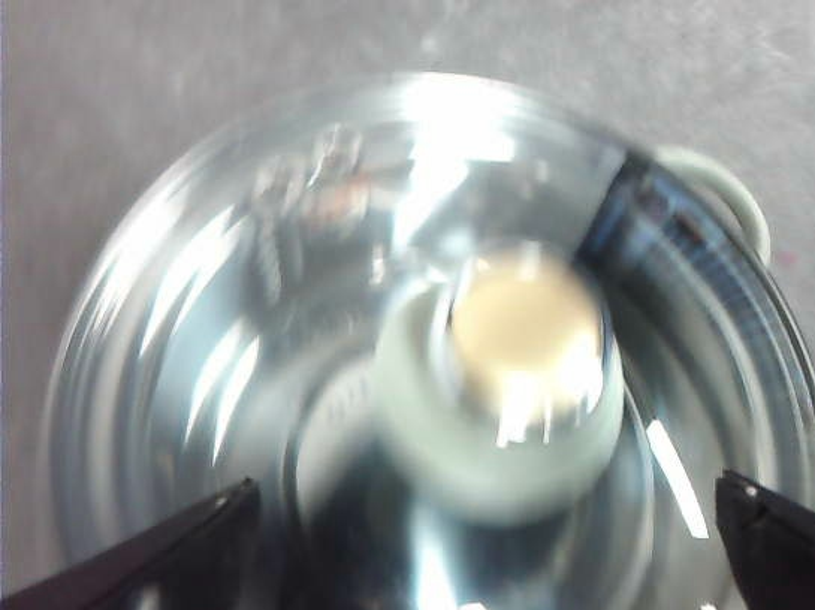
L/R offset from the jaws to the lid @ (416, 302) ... Left: 0.02 metres.
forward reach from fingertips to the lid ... 0.06 metres.
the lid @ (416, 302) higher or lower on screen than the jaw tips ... Higher.
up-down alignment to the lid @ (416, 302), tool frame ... Up: 0.02 metres.
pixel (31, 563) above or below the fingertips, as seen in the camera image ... Below.
